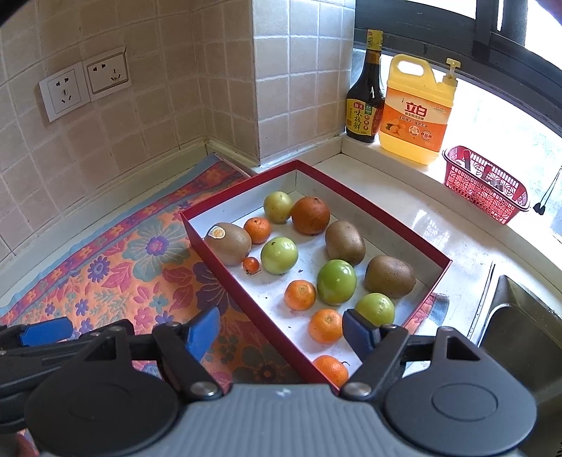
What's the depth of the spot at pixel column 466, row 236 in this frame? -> Around 41.0 cm.
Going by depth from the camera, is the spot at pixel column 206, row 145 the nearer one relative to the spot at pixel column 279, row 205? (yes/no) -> No.
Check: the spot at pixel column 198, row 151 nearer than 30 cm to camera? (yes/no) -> No.
